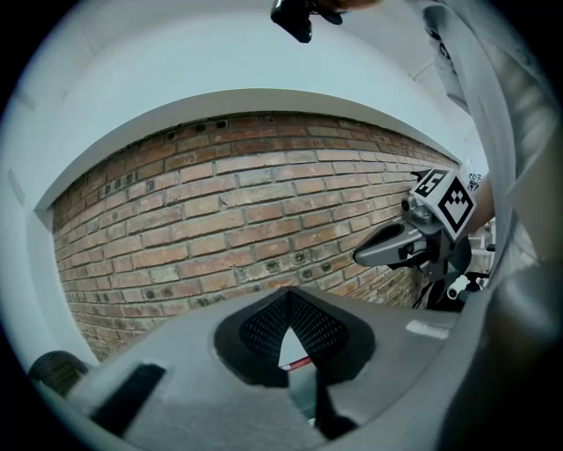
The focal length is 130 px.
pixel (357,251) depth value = 194 mm
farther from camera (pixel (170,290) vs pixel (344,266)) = Pixel (344,266)
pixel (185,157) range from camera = 354 mm
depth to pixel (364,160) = 527 mm
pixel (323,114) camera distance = 460 mm
